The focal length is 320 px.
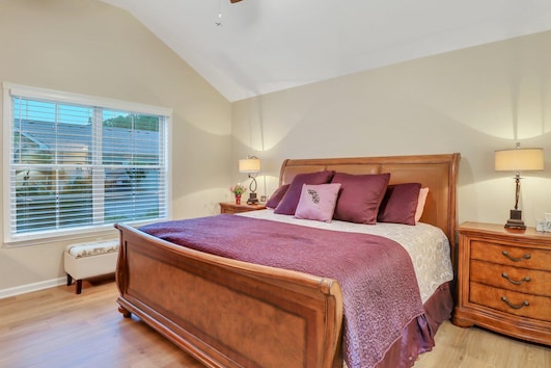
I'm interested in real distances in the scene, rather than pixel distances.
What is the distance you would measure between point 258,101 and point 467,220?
3080 millimetres

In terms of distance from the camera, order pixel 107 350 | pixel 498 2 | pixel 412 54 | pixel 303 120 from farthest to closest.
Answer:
1. pixel 303 120
2. pixel 412 54
3. pixel 498 2
4. pixel 107 350

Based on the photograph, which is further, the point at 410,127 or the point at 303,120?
the point at 303,120

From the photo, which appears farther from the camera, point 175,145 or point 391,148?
point 175,145

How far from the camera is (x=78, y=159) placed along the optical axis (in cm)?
348

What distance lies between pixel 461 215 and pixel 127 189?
3.80m

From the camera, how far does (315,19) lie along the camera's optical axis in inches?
125

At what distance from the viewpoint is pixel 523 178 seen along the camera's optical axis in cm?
285

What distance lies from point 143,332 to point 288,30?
322cm

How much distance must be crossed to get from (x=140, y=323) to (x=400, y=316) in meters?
2.01

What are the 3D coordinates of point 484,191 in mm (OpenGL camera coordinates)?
(1890, -66, -3018)

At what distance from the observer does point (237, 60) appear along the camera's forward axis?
13.8 ft

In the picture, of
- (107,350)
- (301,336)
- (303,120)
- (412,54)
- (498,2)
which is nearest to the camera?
(301,336)

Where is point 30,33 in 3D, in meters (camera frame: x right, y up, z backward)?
(-2.52, 1.54, -3.02)

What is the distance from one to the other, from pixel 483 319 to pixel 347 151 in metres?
2.04

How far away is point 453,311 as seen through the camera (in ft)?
9.22

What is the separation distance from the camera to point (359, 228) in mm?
2688

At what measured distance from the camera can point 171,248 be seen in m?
2.08

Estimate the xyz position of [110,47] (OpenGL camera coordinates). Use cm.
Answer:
(-200, 166, -364)

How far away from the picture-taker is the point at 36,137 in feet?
10.4

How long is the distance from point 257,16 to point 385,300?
9.82ft

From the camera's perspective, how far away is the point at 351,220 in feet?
9.71

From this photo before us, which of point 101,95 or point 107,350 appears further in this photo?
point 101,95
